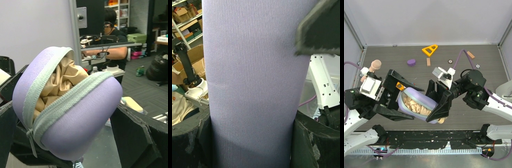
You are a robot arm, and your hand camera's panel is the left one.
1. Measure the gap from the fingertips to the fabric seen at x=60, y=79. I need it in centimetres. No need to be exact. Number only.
5
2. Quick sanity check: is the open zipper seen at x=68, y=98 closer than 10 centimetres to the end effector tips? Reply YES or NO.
YES.
